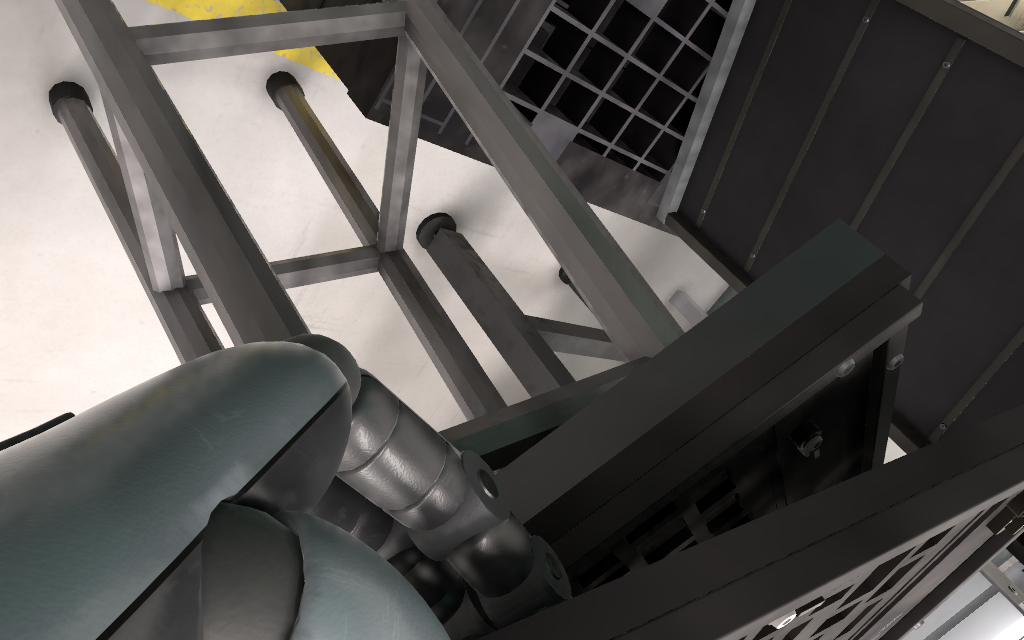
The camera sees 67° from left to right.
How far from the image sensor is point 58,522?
0.067 meters

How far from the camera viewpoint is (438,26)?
1.515 ft

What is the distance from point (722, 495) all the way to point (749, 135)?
21.49 inches

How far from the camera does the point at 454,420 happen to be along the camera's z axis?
4.810 ft

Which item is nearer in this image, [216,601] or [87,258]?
[216,601]

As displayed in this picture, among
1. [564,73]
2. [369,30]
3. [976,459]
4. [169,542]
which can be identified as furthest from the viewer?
[564,73]

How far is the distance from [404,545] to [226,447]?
0.090 m

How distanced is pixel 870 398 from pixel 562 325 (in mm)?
780

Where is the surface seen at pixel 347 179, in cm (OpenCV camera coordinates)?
(-14.5, -12.4, 68.2)

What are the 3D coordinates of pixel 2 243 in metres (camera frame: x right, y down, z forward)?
(-0.531, -0.080, 0.804)

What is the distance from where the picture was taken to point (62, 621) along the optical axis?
6.0cm

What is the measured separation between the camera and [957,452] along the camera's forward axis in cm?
19.8

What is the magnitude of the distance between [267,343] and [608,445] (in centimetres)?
12.5

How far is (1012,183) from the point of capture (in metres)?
0.547

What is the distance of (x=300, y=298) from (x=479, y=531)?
3.117 ft

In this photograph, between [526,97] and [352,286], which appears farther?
[352,286]

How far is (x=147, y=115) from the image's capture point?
1.187ft

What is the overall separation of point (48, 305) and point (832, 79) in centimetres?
85.0

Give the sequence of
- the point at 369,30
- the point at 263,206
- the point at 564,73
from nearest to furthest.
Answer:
the point at 369,30
the point at 564,73
the point at 263,206

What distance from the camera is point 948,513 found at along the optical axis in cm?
18.1

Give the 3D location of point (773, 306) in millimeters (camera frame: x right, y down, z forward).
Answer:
(77, -4, 227)

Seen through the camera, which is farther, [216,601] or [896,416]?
[896,416]

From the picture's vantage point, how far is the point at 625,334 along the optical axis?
1.075ft
